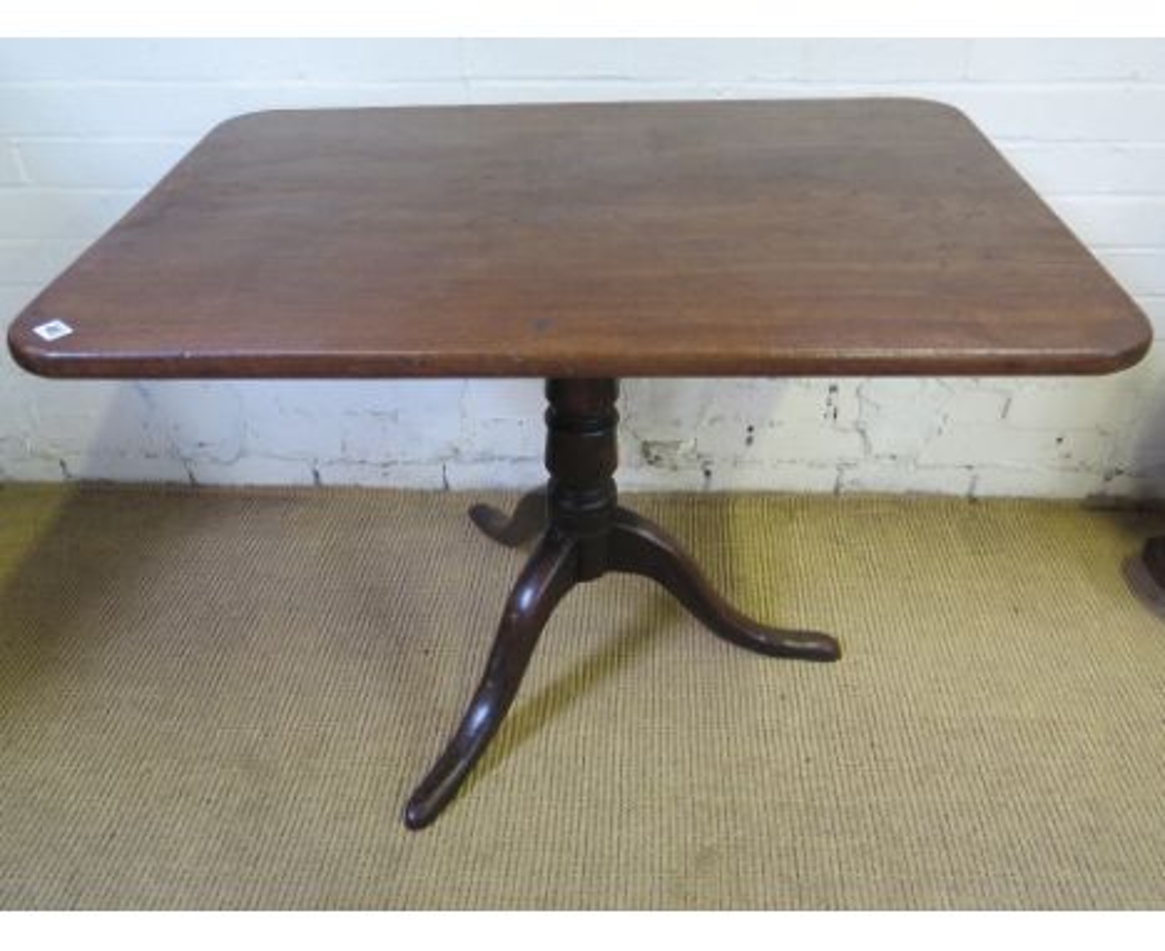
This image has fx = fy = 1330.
* **point-to-point distance the spot at pixel (845, 723)–the table pedestal seen at (571, 563):** 0.42 metres
* **the table pedestal seen at (571, 563) depth value:** 1.66 metres
* **the mahogany table seen at (586, 290) camera range:** 1.22 metres
